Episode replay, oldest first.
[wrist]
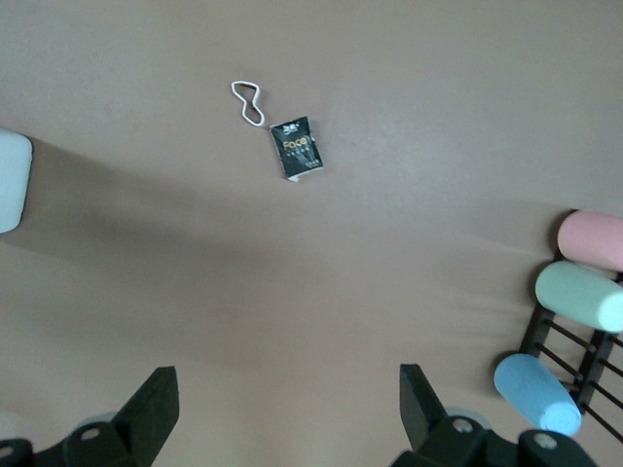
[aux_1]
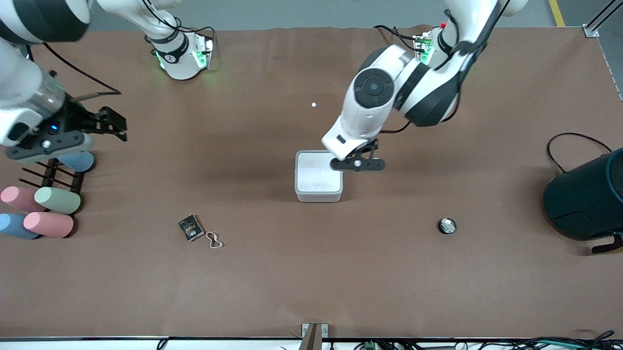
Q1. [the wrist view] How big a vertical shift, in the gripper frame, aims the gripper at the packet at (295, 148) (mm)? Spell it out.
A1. one hundred thirty-four millimetres up

